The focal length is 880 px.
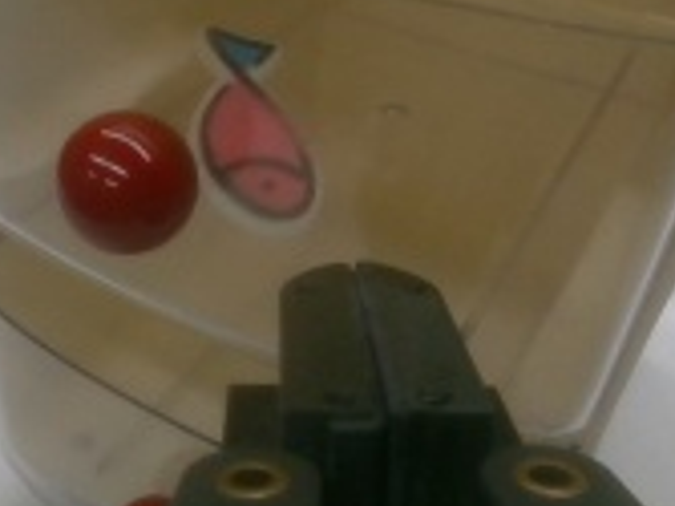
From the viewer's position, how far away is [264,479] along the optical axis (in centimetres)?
7.1

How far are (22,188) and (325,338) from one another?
0.059 meters

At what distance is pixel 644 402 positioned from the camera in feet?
0.915

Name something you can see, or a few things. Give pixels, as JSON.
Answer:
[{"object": "fish sticker", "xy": [256, 143]}]

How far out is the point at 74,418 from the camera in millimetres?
181

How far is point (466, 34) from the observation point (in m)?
0.079

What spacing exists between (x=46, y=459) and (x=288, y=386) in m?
0.134

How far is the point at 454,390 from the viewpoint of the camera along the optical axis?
82 millimetres

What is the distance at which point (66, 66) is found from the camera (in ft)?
0.324

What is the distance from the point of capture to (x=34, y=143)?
4.61 inches

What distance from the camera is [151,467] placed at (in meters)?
0.177

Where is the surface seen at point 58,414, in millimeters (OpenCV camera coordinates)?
(-60, 35, 183)

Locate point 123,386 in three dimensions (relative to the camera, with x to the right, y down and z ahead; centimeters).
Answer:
(-4.2, 2.6, 16.7)
